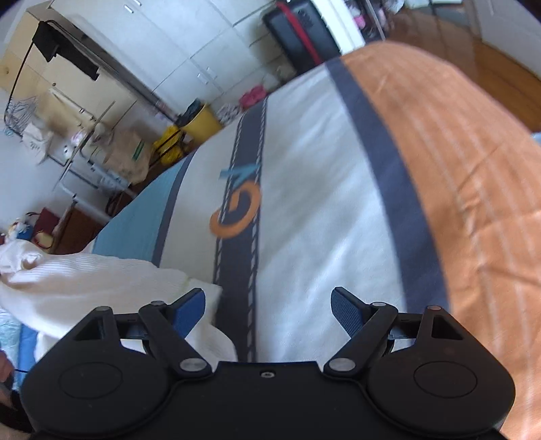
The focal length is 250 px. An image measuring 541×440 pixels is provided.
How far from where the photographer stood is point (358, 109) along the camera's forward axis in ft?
0.838

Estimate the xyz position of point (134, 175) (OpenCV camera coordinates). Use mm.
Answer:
(-901, -416, 1530)

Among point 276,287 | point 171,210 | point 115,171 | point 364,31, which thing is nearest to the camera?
point 276,287

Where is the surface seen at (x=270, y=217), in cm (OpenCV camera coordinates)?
(0.3, -1.9, 26.0)

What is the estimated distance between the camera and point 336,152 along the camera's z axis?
246mm

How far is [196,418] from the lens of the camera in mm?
41

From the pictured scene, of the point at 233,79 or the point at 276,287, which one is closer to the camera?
the point at 276,287

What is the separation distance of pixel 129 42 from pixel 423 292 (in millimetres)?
1920

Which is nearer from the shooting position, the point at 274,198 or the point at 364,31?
the point at 274,198

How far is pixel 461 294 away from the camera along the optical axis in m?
0.128

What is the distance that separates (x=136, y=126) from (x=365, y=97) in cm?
194.7

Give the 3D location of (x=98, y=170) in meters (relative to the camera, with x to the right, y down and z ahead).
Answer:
(-1.230, -0.483, 1.514)

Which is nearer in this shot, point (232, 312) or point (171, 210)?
point (232, 312)

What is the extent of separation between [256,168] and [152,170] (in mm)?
1758

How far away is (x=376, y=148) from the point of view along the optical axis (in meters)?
0.218

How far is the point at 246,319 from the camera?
0.721 feet

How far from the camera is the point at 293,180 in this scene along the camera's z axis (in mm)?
264

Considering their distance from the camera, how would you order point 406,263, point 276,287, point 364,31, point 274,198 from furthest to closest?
point 364,31, point 274,198, point 276,287, point 406,263

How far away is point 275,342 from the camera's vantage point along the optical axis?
191 mm

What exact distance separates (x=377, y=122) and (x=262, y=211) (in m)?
0.159

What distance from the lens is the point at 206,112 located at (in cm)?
137.8

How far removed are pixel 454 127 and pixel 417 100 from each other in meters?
0.059

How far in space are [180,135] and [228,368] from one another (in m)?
1.847
